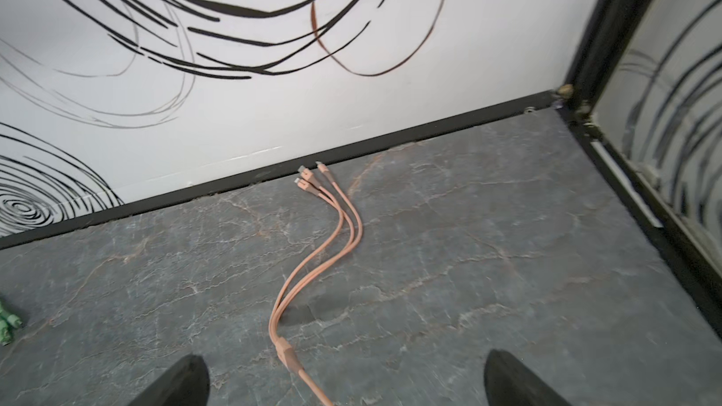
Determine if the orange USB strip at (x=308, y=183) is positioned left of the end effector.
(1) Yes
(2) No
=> 1
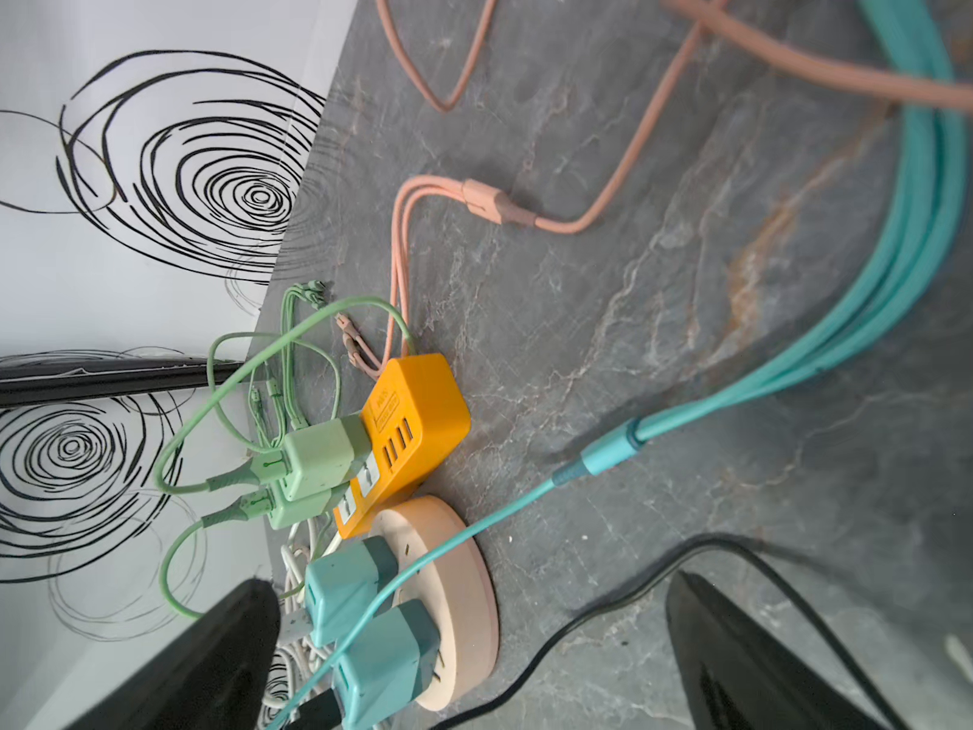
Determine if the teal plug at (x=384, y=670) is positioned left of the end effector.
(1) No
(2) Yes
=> 2
